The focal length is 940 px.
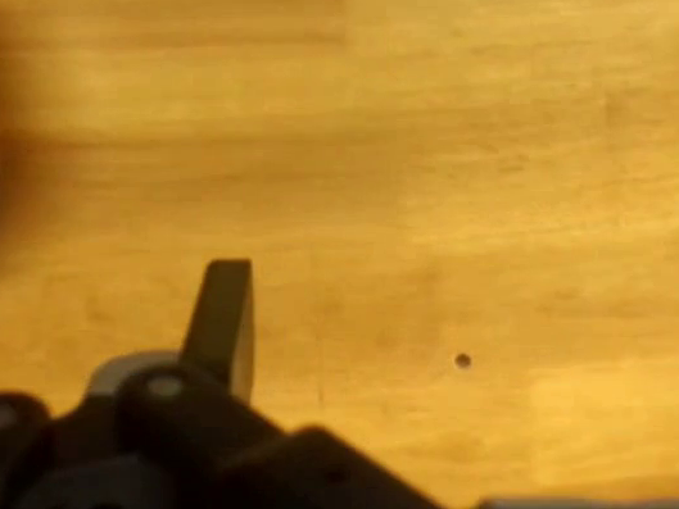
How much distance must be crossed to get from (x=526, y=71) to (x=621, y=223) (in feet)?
0.34

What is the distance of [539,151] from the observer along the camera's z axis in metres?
0.50

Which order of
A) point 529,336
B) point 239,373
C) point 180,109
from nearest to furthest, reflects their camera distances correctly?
1. point 239,373
2. point 180,109
3. point 529,336

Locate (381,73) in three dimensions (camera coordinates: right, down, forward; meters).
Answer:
(0.021, -0.092, 0.474)

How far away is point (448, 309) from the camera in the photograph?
0.52m

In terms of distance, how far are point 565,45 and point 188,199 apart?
0.689 feet

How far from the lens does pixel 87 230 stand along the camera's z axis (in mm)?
485

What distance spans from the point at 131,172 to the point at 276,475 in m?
0.40

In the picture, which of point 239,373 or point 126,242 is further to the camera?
point 126,242

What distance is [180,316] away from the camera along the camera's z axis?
0.51 meters

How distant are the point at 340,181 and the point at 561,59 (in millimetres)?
130

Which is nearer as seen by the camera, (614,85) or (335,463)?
(335,463)

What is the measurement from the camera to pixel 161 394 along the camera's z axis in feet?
0.37

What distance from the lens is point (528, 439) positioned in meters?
0.56

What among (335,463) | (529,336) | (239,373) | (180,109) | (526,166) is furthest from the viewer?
(529,336)

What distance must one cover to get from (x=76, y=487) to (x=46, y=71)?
0.38 meters

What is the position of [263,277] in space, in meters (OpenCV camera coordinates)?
(-0.041, 0.012, 0.504)

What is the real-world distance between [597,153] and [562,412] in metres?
0.15

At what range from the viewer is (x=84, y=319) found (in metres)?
0.50

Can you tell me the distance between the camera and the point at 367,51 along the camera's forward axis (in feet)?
1.54

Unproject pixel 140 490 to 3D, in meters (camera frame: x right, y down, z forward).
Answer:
(-0.024, 0.028, 0.115)

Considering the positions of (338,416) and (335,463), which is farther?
(338,416)

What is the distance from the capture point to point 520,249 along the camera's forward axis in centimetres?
51.5
